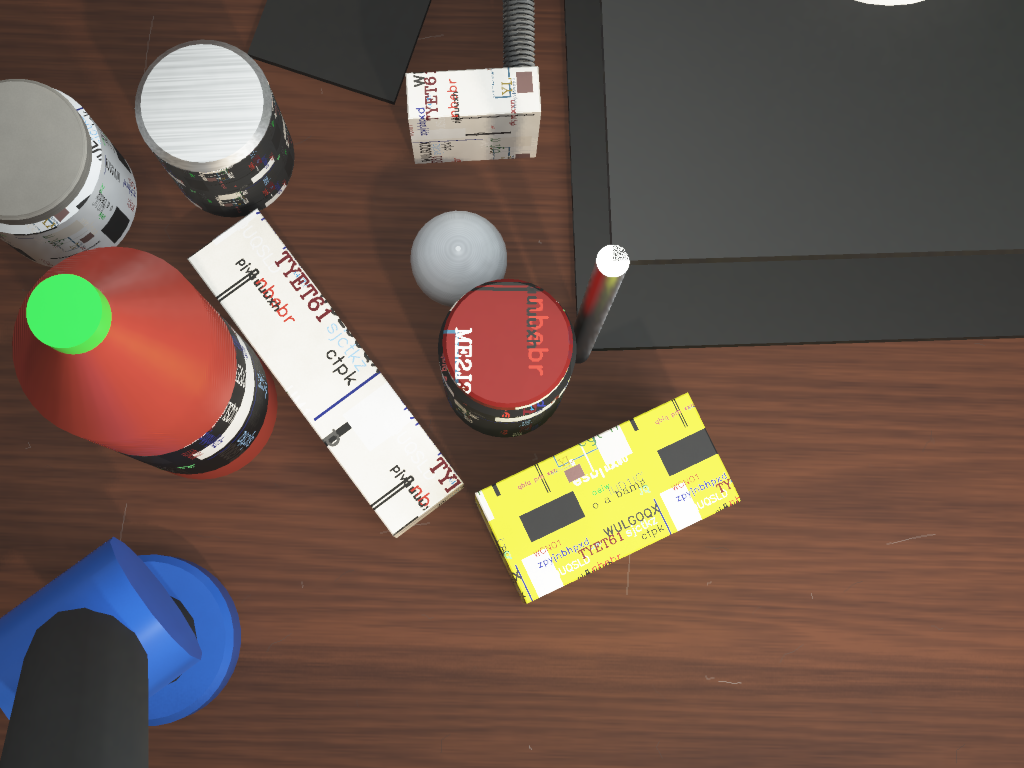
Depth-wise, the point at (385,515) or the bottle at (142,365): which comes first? bottle at (142,365)
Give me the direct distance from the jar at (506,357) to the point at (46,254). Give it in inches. 11.3
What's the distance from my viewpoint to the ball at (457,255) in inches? 34.8
